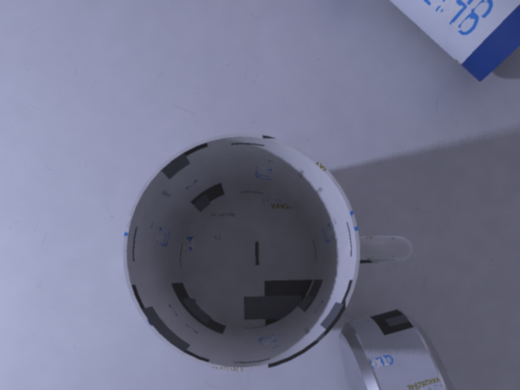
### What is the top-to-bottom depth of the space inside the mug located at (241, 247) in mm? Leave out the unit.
108

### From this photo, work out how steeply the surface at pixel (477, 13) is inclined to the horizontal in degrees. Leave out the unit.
49

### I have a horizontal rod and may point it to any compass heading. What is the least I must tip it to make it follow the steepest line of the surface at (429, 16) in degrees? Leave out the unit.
83

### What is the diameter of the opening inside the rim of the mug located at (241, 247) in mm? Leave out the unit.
87

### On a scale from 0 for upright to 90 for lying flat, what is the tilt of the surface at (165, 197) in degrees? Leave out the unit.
2

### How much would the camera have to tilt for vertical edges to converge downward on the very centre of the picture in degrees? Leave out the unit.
9

